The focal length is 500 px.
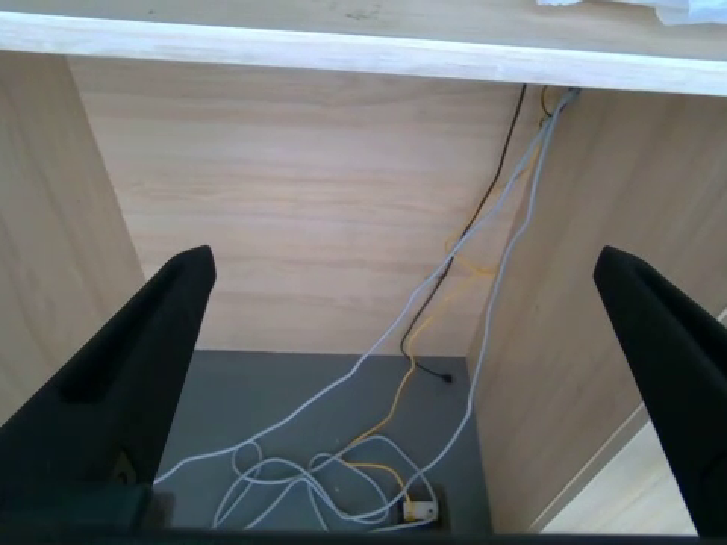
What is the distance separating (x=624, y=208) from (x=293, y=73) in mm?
505

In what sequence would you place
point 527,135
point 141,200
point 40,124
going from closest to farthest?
point 40,124, point 527,135, point 141,200

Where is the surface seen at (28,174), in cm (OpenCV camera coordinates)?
(-44.6, -13.0, 66.7)

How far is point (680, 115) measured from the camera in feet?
1.65

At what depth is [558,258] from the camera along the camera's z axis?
75.8cm

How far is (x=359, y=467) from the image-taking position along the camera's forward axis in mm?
1067

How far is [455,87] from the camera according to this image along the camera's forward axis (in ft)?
2.54

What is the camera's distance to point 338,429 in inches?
44.04

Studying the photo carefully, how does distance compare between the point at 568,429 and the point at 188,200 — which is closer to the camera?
the point at 568,429

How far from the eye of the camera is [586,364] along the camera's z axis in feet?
2.17

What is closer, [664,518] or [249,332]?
[664,518]

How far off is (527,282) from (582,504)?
36.3cm

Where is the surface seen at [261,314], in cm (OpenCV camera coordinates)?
(-23.4, 9.9, 114.7)

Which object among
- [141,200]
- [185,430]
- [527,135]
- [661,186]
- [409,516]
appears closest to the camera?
[661,186]

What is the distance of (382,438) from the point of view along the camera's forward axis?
1.10 metres

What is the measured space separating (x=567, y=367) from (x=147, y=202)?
76.8 cm

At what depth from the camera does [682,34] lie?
0.814 feet

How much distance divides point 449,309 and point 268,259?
417mm

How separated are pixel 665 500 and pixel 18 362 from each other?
0.93m

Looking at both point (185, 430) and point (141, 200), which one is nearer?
point (141, 200)

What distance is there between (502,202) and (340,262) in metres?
0.34

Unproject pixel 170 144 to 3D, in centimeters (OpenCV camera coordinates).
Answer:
(-31.9, -21.0, 83.0)

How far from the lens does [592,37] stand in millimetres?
245
